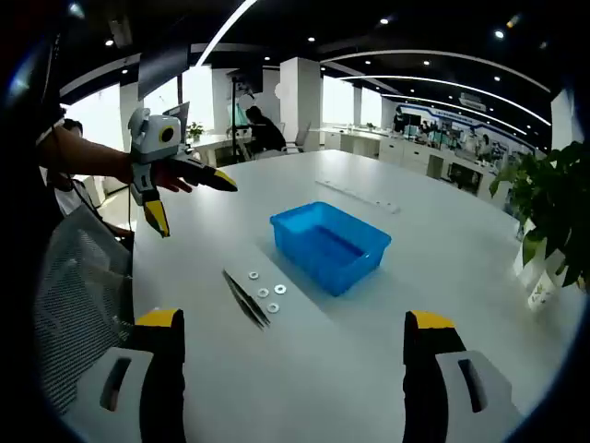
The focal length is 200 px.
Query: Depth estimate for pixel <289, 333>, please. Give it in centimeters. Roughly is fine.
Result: 20 cm
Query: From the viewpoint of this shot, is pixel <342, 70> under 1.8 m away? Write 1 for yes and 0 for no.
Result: 0
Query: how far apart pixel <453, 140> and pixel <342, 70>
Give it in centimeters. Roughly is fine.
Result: 333 cm
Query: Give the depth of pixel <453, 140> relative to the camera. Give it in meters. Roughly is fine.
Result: 3.17 m
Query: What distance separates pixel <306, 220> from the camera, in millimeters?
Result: 373 mm
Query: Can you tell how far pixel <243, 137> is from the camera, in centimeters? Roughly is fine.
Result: 227 cm
